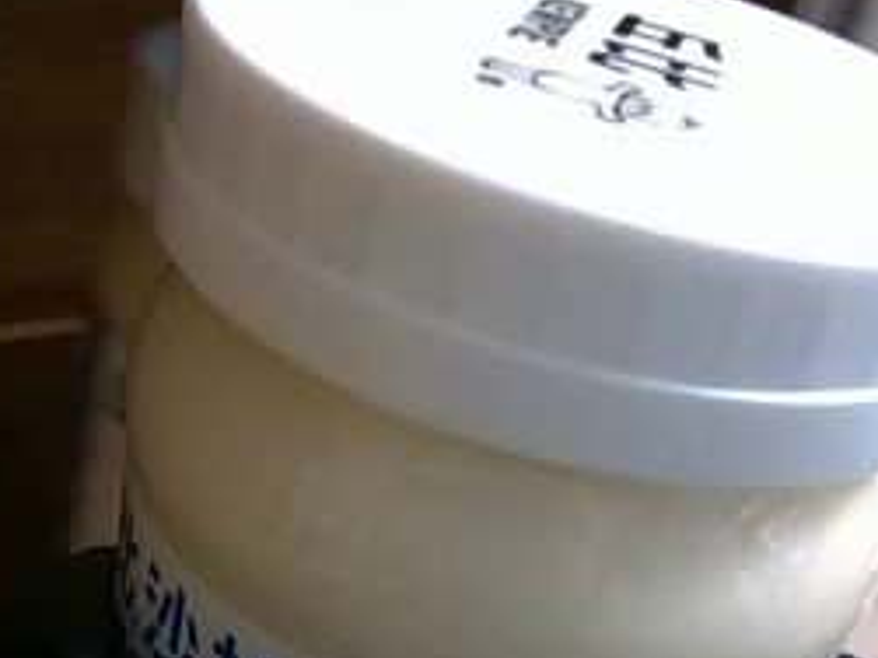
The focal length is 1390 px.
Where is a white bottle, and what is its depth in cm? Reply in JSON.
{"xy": [596, 285], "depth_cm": 6.1}
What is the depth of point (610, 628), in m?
0.072
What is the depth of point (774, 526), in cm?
7.2
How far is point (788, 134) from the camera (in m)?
0.075
